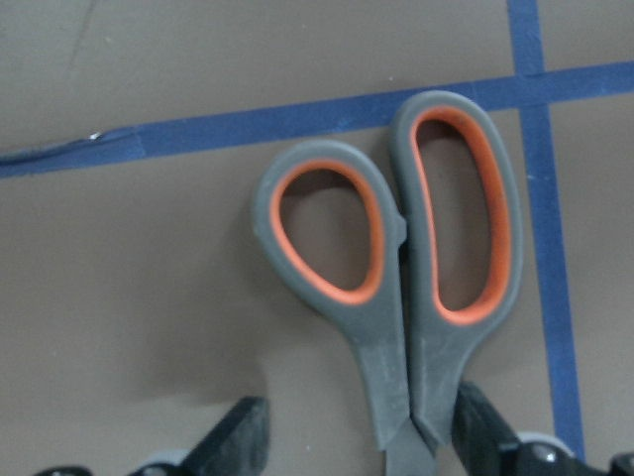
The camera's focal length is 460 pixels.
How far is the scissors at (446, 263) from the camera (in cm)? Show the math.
Physical size ≈ 6.6 cm
Endpoints: (336, 324), (520, 223)
Size in pixels = √((520 − 336)² + (324 − 223)²) = 210 px
Distance = focal length × physical size / size in pixels = 460 × 6.6 / 210 = 14.5 cm
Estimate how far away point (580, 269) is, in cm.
15.2
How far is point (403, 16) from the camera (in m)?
0.142
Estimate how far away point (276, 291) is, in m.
0.142
